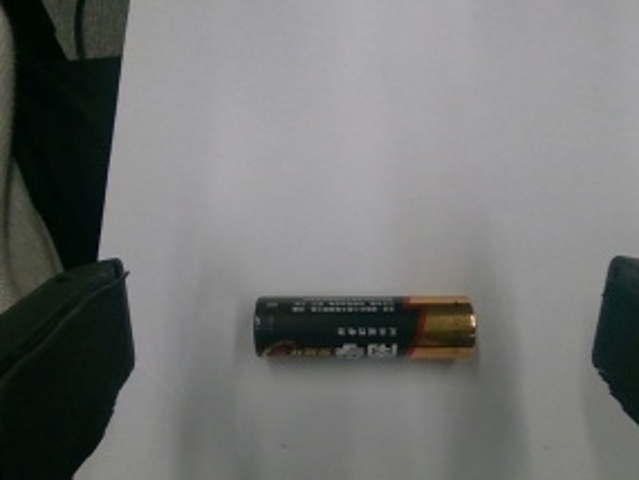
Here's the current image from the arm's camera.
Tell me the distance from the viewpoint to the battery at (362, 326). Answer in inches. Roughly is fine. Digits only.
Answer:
4
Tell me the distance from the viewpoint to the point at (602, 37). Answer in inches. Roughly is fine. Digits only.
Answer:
5
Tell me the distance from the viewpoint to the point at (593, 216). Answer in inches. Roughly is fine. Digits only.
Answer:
5
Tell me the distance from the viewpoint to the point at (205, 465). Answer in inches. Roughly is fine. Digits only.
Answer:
4
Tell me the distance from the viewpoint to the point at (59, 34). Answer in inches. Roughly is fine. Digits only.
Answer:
35
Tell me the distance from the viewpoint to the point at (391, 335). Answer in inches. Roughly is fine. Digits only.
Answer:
4
